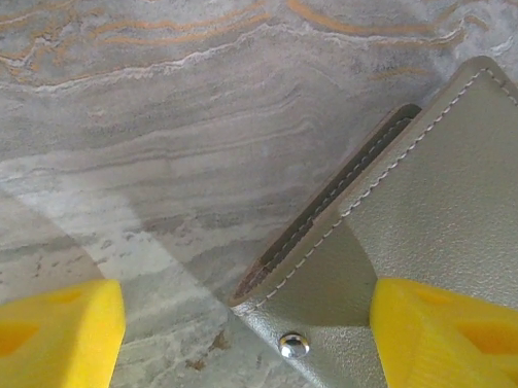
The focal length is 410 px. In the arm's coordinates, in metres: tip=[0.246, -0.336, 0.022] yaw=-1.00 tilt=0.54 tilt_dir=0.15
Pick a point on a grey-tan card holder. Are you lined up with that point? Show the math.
Grey-tan card holder: pixel (448, 201)
Going straight down, the gripper lands at: (247, 299)
Gap right in the picture ≈ 0.044 m
Gap up in the picture ≈ 0.023 m
Picture right, in the arm's axes = (cos(yaw), sin(yaw)) = (cos(-1.00), sin(-1.00)) = (0.540, -0.841)
Picture up, in the arm's axes = (-sin(yaw), cos(yaw)) = (0.841, 0.540)
Move = gap right × picture right + gap up × picture up = 0.044 × (0.540, -0.841) + 0.023 × (0.841, 0.540) = (0.043, -0.025) m
Goal = tip + move = (0.246, -0.336) + (0.043, -0.025) = (0.289, -0.361) m
Length of the move = √(0.043² + (-0.025)²) = 0.050 m
Lined up (within 0.02 m)? 0.050 ≥ 0.02, so no
